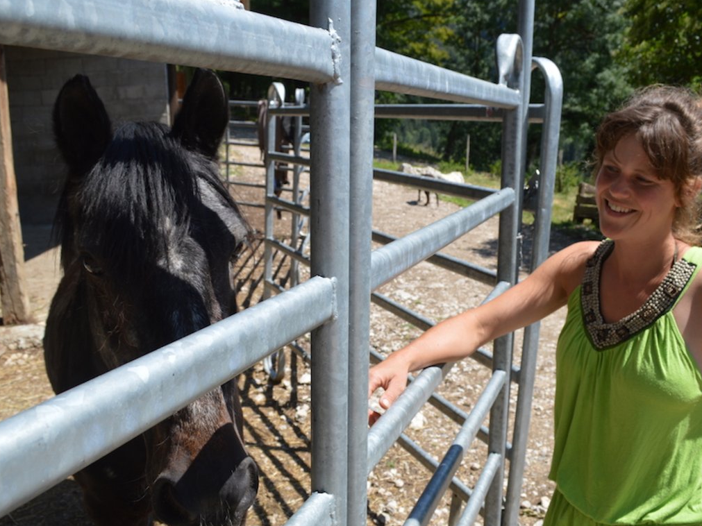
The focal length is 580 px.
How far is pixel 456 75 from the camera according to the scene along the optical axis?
1284 millimetres

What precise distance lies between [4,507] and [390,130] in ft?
94.2

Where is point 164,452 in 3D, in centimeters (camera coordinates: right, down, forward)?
(-42, 43, 132)

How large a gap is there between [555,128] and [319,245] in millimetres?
1544

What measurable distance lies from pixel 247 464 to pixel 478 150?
93.8ft

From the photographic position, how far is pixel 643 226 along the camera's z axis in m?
1.48

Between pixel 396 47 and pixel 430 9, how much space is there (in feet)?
8.94

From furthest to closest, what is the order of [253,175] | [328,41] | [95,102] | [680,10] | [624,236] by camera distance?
[253,175]
[680,10]
[95,102]
[624,236]
[328,41]

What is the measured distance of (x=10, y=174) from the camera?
5.23m

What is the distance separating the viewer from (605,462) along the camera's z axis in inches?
64.4

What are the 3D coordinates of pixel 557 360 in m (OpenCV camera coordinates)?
(0.64, 0.30, 1.81)

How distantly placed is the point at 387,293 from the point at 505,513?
4.33m

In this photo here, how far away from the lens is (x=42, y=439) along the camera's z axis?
1.43ft

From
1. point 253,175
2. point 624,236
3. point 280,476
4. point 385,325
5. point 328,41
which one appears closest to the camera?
point 328,41

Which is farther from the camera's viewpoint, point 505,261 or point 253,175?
point 253,175

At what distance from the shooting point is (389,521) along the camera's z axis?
313 cm

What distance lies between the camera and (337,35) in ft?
2.59

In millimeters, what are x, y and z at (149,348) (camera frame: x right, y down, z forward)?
(-488, 206, 1414)

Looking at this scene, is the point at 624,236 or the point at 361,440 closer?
the point at 361,440

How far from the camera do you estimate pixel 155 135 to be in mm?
1722

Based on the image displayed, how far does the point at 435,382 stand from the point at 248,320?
0.80 meters

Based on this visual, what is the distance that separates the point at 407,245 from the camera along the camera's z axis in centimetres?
111

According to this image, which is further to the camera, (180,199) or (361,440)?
(180,199)
